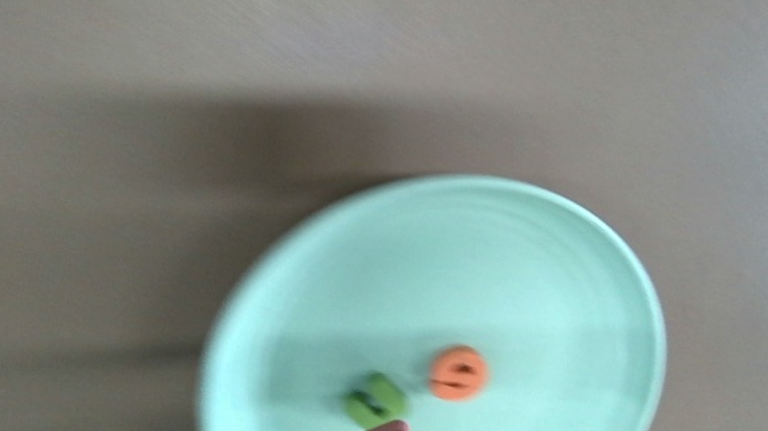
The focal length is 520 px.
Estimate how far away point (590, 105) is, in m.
0.210
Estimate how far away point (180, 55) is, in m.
0.180
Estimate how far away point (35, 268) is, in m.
0.198
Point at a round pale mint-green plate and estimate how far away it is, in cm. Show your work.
Location: (413, 268)
Endpoints: (215, 327), (663, 369)
Apparent span = √((663 − 215)² + (369 − 327)²) = 450 px
Actual span ≈ 19.2 cm
Depth = focal length × actual span / apparent span = 520 × 19.2 / 450 = 22.2 cm
